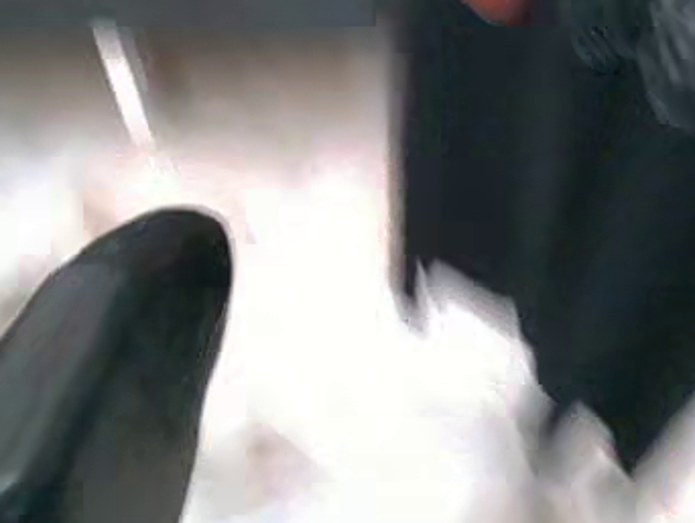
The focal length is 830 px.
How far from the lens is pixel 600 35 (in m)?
0.411

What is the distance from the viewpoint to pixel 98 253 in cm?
8.2

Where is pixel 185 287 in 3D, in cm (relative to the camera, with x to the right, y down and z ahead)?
(-1.6, 0.3, 8.3)

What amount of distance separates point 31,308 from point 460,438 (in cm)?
87.5

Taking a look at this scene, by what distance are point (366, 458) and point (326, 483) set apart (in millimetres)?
52

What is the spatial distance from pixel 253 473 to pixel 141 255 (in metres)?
0.864

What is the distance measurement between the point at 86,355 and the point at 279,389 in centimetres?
91.4

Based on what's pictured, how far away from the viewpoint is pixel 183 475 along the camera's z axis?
83 mm

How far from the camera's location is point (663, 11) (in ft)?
1.238

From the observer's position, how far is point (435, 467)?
897 mm

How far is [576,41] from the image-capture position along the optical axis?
0.423 meters

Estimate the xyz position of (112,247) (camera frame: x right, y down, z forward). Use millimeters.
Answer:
(-23, -1, 82)

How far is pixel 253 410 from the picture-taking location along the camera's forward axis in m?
0.956

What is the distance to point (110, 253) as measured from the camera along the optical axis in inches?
3.18
